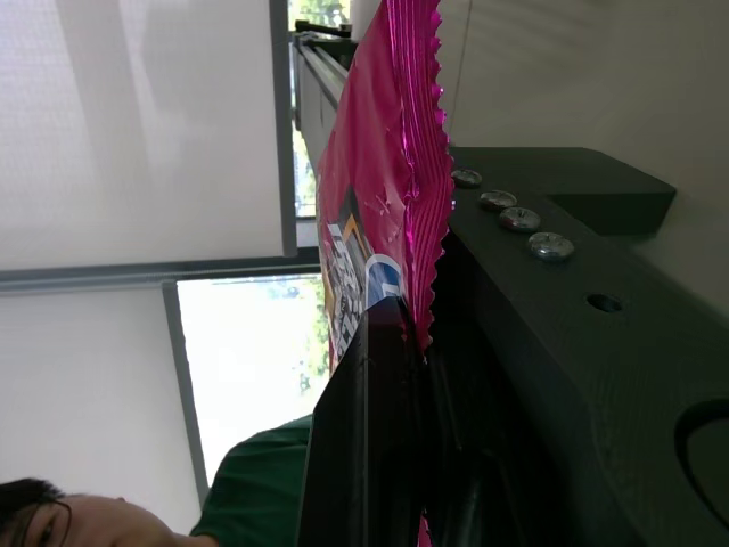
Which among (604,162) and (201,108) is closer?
(604,162)

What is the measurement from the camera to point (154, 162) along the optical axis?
2.891ft

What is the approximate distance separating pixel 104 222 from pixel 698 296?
3.351 feet

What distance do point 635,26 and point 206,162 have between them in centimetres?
87.8

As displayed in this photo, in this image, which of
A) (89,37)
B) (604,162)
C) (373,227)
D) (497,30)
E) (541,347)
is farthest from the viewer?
(89,37)

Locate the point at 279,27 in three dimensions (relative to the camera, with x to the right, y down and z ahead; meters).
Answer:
(-0.154, -0.453, 0.811)

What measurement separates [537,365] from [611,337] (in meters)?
0.013

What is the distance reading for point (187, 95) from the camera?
0.835 meters

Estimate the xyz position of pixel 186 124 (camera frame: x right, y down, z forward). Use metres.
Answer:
(-0.341, -0.293, 0.859)

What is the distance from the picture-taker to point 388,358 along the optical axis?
73mm

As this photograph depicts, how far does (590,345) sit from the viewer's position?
0.220 ft

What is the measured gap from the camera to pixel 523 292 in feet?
0.250

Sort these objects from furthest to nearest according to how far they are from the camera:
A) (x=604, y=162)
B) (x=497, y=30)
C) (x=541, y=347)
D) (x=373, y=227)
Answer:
(x=497, y=30) → (x=604, y=162) → (x=373, y=227) → (x=541, y=347)

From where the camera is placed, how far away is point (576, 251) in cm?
8.9

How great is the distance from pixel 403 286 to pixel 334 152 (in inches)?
2.44

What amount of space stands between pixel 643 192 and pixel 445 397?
0.101 m

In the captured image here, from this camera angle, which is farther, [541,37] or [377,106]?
[541,37]

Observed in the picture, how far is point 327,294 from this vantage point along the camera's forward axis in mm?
186

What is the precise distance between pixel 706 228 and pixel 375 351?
103 mm

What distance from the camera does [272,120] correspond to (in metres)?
0.891

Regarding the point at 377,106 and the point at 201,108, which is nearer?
the point at 377,106

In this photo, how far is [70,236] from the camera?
91.9 cm

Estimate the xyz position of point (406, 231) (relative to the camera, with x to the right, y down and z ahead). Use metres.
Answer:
(0.008, -0.008, 0.084)
